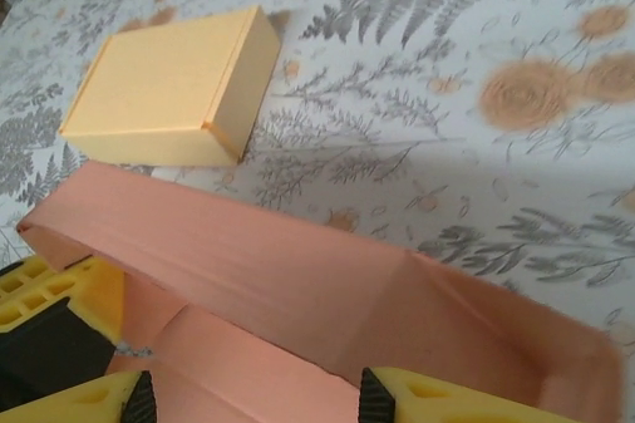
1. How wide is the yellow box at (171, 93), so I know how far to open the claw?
10.9 centimeters
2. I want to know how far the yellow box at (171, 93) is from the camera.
33.5 centimeters
